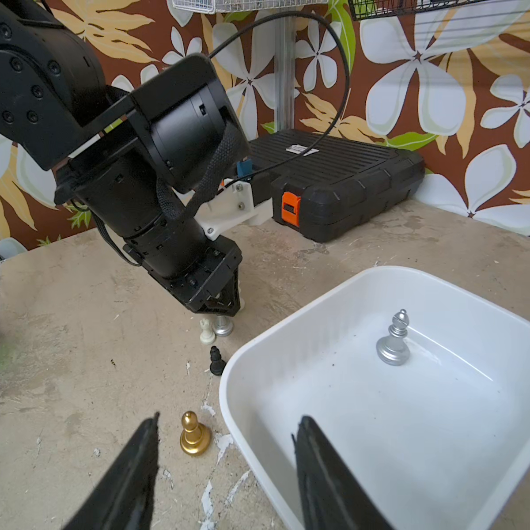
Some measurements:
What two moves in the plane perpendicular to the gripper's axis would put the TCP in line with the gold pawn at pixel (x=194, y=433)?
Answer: 27 mm left / 142 mm down
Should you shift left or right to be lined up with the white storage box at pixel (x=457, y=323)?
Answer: right
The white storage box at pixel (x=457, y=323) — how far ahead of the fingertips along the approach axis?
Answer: 170 mm
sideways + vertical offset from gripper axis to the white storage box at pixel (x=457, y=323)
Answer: 220 mm right / 86 mm down
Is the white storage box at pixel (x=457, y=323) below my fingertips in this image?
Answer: no
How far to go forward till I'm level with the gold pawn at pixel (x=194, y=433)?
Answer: 101 mm
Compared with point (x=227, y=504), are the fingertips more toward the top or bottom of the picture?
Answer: top
